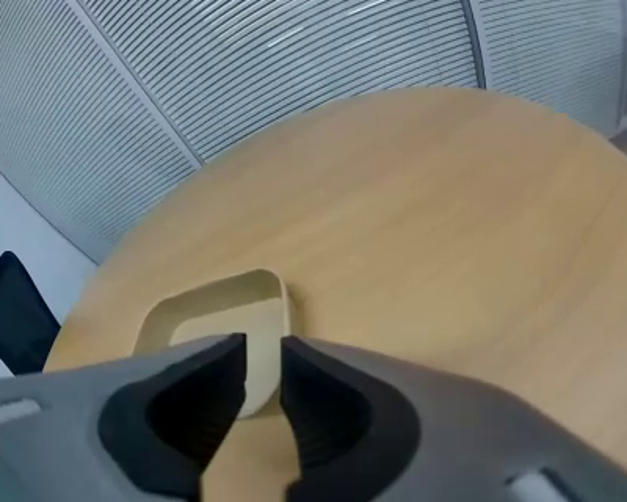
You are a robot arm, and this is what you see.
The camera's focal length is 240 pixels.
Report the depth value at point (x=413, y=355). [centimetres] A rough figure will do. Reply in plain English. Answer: Seen from the camera, point (x=413, y=355) lies at a depth of 18 centimetres.
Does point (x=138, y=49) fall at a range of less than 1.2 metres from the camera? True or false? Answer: True.
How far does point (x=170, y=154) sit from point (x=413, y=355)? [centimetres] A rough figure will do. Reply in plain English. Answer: Point (x=413, y=355) and point (x=170, y=154) are 104 centimetres apart.
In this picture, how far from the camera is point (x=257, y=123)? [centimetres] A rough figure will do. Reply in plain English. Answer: From the lens, point (x=257, y=123) is about 81 centimetres away.
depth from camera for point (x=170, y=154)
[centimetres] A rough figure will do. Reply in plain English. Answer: The camera is separated from point (x=170, y=154) by 82 centimetres.
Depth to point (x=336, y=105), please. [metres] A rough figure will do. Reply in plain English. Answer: Point (x=336, y=105) appears at a camera distance of 0.61 metres.
